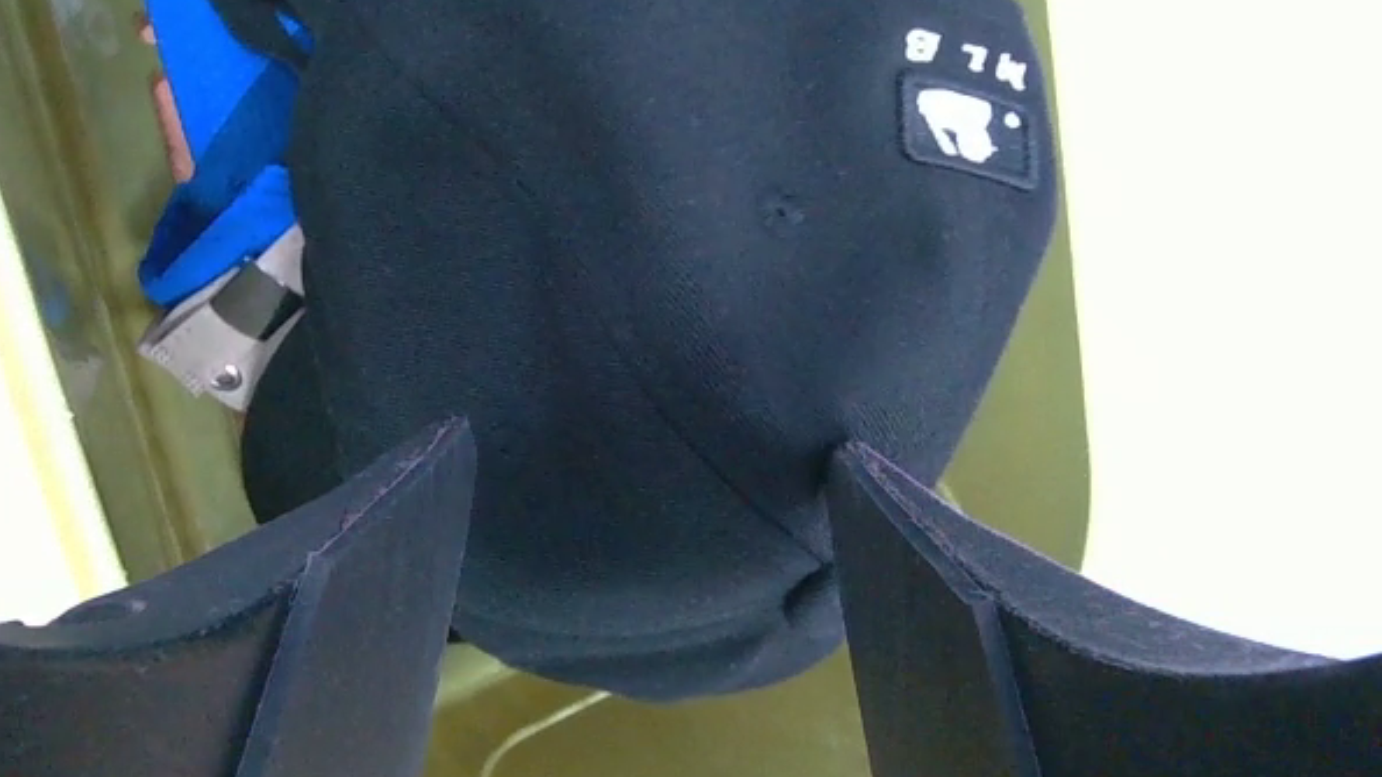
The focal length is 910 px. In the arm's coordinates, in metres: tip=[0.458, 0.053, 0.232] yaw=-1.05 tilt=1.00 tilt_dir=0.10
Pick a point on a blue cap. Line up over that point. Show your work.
Blue cap: pixel (222, 129)
Where the gripper would land: (647, 458)
Gap right in the picture ≈ -0.050 m
Gap up in the picture ≈ 0.074 m
Picture right, in the arm's axes = (cos(yaw), sin(yaw)) = (cos(-1.05), sin(-1.05)) = (0.498, -0.867)
Picture up, in the arm's axes = (-sin(yaw), cos(yaw)) = (0.867, 0.498)
Move = gap right · picture right + gap up · picture up = -0.050 · (0.498, -0.867) + 0.074 · (0.867, 0.498) = (0.039, 0.080) m
Goal = tip + move = (0.458, 0.053) + (0.039, 0.080) = (0.497, 0.133) m
Distance to move = √(0.039² + 0.080²) = 0.089 m
Lined up to begin with (within 0.02 m)? 0.089 ≥ 0.02, so no
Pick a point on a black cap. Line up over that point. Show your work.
Black cap: pixel (685, 198)
Where the gripper would land: (647, 458)
Gap right in the picture ≈ 0.000 m
Gap up in the picture ≈ 0.042 m
Picture right, in the arm's axes = (cos(yaw), sin(yaw)) = (cos(-1.05), sin(-1.05)) = (0.498, -0.867)
Picture up, in the arm's axes = (-sin(yaw), cos(yaw)) = (0.867, 0.498)
Move = gap right · picture right + gap up · picture up = 0.000 · (0.498, -0.867) + 0.042 · (0.867, 0.498) = (0.036, 0.021) m
Goal = tip + move = (0.458, 0.053) + (0.036, 0.021) = (0.494, 0.074) m
Distance to move = √(0.036² + 0.021²) = 0.042 m
Lined up to begin with (within 0.02 m)? 0.042 ≥ 0.02, so no
